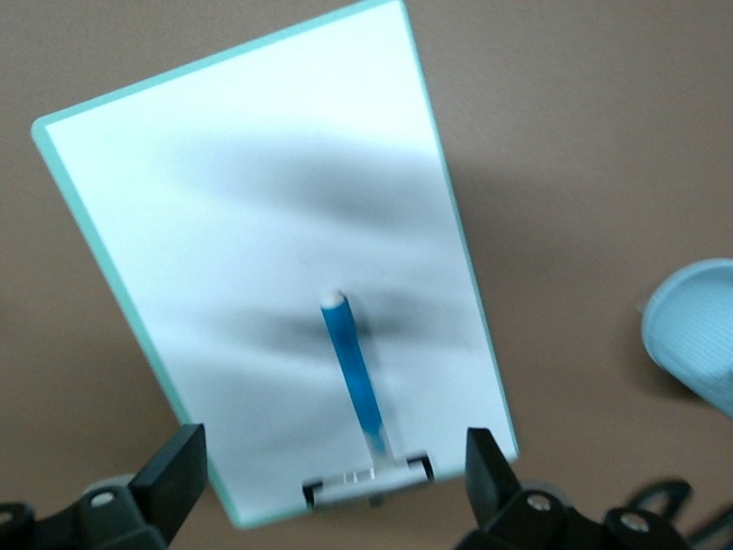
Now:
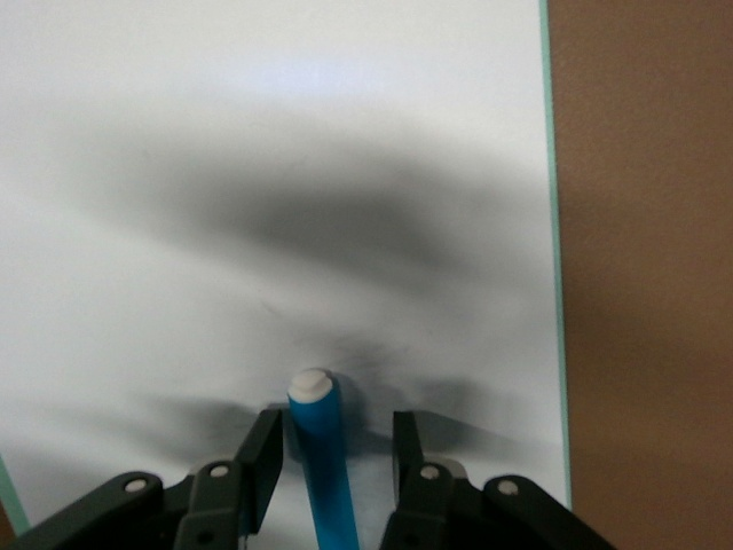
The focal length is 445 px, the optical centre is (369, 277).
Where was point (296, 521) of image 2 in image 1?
[335, 384]
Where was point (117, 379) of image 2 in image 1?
[224, 312]
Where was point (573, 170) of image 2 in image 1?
[455, 158]
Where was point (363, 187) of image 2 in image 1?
[343, 185]
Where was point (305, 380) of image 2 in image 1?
[328, 295]
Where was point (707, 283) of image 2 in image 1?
[544, 209]
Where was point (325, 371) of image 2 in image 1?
[339, 291]
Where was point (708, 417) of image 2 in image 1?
[563, 287]
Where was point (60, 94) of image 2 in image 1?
[178, 160]
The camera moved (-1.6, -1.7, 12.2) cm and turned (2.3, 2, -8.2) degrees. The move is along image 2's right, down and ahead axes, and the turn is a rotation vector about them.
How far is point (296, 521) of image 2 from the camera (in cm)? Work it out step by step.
In image 1: (335, 384)
Lens distortion: small
With the camera's turn undone = (335, 384) rotated by (-2.3, -2, 8.2) degrees = (303, 396)
Shift in y = 396 - 521 = -125 px
Pixels from centre = 396 - 277 = 119 px
Depth = (focal length * move down - pixels from centre * move ahead) / shift = (445 * (-1.7) - 119 * 12.2) / (-125) = (-756.5 - 1451.8) / (-125) = -2208.3 / (-125) = 17.7 cm
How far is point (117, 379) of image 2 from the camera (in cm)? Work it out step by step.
In image 1: (224, 312)
Lens distortion: small
With the camera's turn undone = (224, 312) rotated by (-2.3, -2, 8.2) degrees = (201, 308)
Shift in x = 201 - 117 = 84 px
Pixels from centre = 201 - 369 = -168 px
Depth = (focal length * move right - pixels from centre * move ahead) / shift = (445 * (-1.6) - (-168) * 12.2) / 84 = (-712 - (-2049.6)) / 84 = 1337.6 / 84 = 15.9 cm
